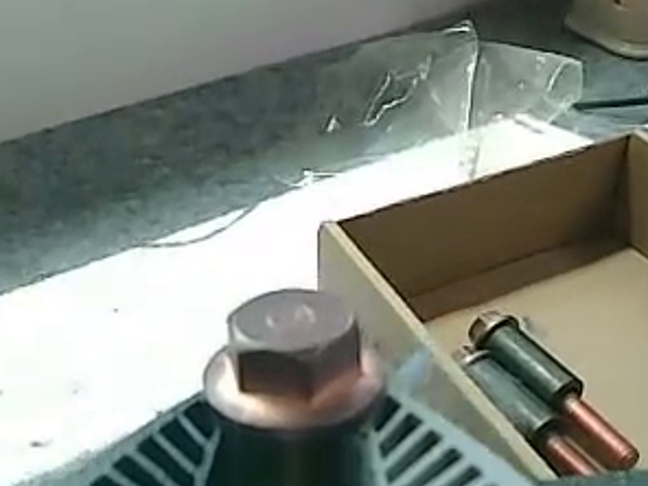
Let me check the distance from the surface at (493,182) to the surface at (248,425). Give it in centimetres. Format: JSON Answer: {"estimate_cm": 29.5}
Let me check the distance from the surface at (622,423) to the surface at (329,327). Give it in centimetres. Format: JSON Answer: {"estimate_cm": 26.4}
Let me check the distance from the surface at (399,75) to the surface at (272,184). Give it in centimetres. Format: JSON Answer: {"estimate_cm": 10.2}
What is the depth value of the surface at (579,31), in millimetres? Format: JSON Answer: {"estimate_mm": 612}
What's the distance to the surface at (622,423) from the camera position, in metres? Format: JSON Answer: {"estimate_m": 0.347}
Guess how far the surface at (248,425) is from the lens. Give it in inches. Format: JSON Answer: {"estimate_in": 4.2}
